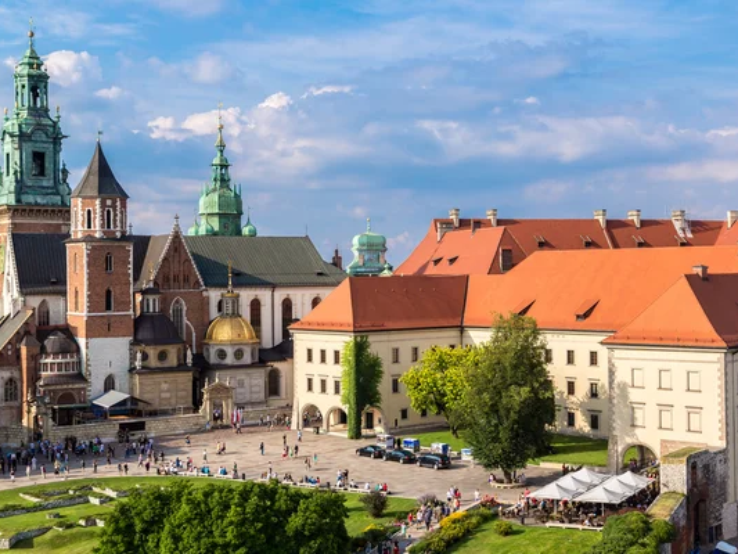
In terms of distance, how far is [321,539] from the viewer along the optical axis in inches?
1878

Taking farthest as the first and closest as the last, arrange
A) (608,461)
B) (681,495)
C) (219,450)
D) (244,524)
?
(219,450), (608,461), (681,495), (244,524)

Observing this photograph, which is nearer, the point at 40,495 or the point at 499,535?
the point at 499,535

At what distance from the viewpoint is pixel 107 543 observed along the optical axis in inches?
1908

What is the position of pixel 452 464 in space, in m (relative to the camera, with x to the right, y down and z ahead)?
(5.00, 11.29, 70.96)

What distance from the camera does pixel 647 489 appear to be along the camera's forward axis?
190 ft

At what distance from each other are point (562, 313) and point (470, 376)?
566 inches

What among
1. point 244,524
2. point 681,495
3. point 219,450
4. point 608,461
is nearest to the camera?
point 244,524

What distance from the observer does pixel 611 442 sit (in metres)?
65.7

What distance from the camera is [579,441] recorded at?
7543 centimetres

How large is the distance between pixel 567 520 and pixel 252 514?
51.3 feet

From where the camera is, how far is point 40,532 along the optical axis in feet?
191

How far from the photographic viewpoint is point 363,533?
178ft

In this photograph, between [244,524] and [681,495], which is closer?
[244,524]

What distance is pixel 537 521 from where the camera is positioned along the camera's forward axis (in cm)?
5472

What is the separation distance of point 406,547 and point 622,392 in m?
18.2

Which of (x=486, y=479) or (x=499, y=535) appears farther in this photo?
(x=486, y=479)

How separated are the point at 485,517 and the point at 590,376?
23599 millimetres

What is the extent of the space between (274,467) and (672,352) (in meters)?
25.2

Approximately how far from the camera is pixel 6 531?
58.7 m

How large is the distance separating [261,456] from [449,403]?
41.9 feet

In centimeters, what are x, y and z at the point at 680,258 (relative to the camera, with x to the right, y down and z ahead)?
(2070, -124, 7840)

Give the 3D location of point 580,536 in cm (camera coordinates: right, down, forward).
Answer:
(932, 1143, 5191)
